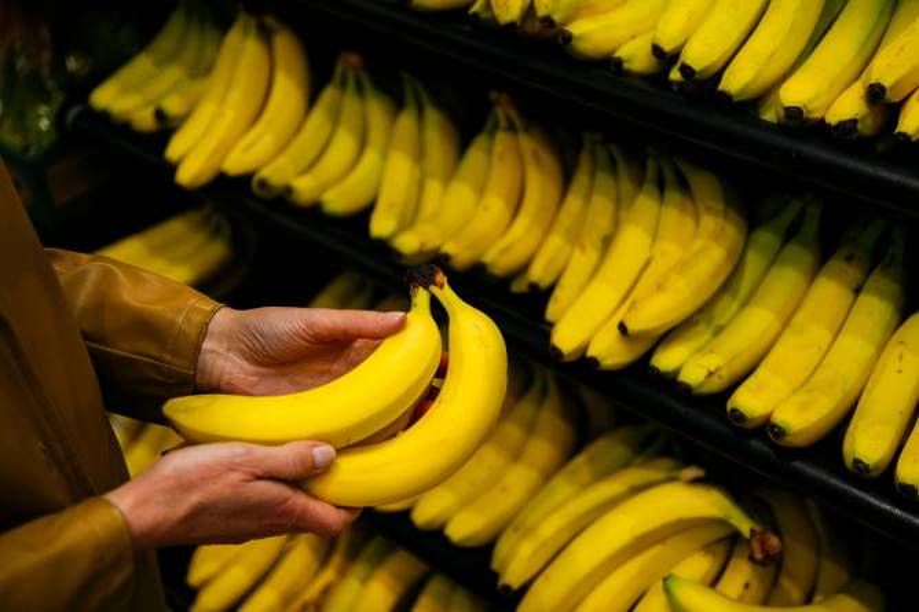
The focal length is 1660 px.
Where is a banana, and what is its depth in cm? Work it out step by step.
Pixel: (328, 400)
Opposite edges: (190, 439), (438, 359)
Apparent size = √((438 - 190)² + (439 - 359)²) = 261 px
Physical size ≈ 16.5 cm
Depth = focal length × physical size / apparent size = 1660 × 16.5 / 261 = 104.9 cm
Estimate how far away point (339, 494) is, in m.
1.043
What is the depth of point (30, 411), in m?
0.992
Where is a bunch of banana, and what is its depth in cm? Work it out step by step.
Pixel: (179, 246)
Opposite edges: (96, 253), (230, 242)
Apparent size = √((230 - 96)² + (253 - 242)²) = 134 px
Physical size ≈ 14.0 cm
Depth = focal length × physical size / apparent size = 1660 × 14.0 / 134 = 173.4 cm
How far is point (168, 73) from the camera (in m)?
1.660
